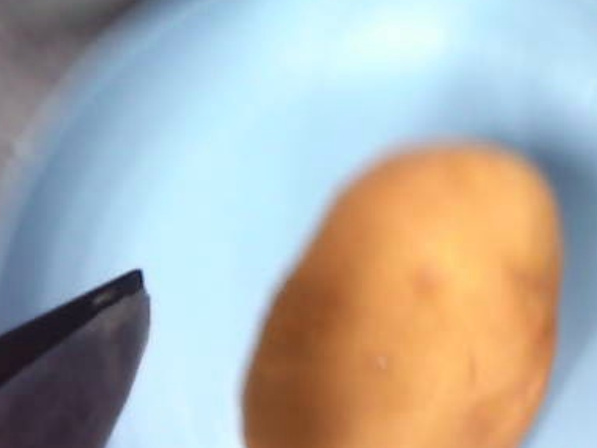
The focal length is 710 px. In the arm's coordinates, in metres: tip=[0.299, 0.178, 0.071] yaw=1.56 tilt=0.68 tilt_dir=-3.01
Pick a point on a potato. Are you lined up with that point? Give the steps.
Potato: at (411, 328)
Going straight down, the gripper lands at: (399, 289)
Error right in the picture ≈ 0.002 m
Error up in the picture ≈ -0.007 m
Picture right, in the arm's axes = (cos(yaw), sin(yaw)) = (cos(1.56), sin(1.56)) = (0.011, 1.000)
Picture up, in the arm's axes = (-sin(yaw), cos(yaw)) = (-1.000, 0.011)
Move = error right * picture right + error up * picture up = 0.002 * (0.011, 1.000) + (-0.007) * (-1.000, 0.011) = (0.007, 0.002) m
New position = tip + move = (0.299, 0.178) + (0.007, 0.002) = (0.306, 0.180) m
Length of the move = sqrt(0.007^2 + 0.002^2) = 0.007 m
Lined up (within 0.02 m)? 0.007 < 0.02, so yes
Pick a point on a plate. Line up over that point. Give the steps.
Plate: at (356, 60)
Going straight down, the gripper lands at: (399, 289)
Error right in the picture ≈ -0.018 m
Error up in the picture ≈ 0.068 m
Picture right, in the arm's axes = (cos(yaw), sin(yaw)) = (cos(1.56), sin(1.56)) = (0.011, 1.000)
Picture up, in the arm's axes = (-sin(yaw), cos(yaw)) = (-1.000, 0.011)
Move = error right * picture right + error up * picture up = -0.018 * (0.011, 1.000) + 0.068 * (-1.000, 0.011) = (-0.068, -0.017) m
New position = tip + move = (0.299, 0.178) + (-0.068, -0.017) = (0.231, 0.161) m
Length of the move = sqrt((-0.068)^2 + (-0.017)^2) = 0.070 m
Lined up to begin with (within 0.02 m)? 0.070 >= 0.02, so no
